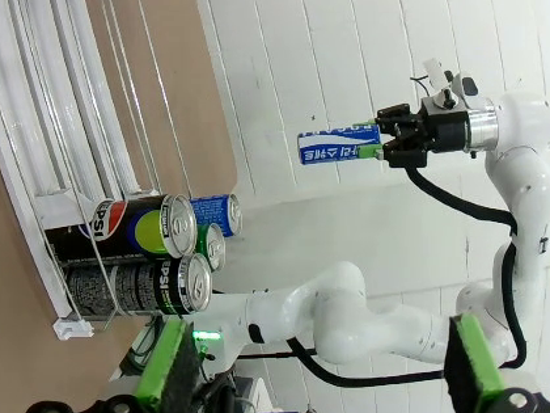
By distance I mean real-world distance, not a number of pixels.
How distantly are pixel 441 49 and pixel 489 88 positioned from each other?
0.815 feet

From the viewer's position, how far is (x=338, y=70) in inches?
70.92

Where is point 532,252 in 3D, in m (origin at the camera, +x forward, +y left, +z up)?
(0.724, -0.437, -0.083)

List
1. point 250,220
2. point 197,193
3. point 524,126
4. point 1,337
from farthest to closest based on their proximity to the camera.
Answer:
point 250,220 > point 197,193 > point 524,126 > point 1,337

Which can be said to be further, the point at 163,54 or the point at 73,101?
the point at 163,54

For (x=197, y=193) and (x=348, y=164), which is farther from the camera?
(x=348, y=164)

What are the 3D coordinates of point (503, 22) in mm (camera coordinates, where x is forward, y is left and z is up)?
(1619, -908, 702)

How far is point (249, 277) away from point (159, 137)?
1.548 m

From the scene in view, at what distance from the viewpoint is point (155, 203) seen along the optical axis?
387 millimetres

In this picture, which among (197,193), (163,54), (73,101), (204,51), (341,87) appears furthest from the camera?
(341,87)

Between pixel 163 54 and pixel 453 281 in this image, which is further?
pixel 453 281

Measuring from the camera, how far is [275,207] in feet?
6.703

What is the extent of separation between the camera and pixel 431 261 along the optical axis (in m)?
1.960

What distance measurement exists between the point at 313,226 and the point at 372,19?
88.8cm

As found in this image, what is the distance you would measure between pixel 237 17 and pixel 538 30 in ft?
4.024

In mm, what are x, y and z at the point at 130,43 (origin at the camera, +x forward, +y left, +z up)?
(635, 208, 234)

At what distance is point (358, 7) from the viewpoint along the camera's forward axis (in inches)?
66.87

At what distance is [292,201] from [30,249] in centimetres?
166.0

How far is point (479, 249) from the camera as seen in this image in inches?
75.02

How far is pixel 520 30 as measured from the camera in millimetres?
1616

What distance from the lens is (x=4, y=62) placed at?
0.374 m

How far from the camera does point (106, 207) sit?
39.5 centimetres

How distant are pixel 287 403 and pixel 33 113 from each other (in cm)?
230.7
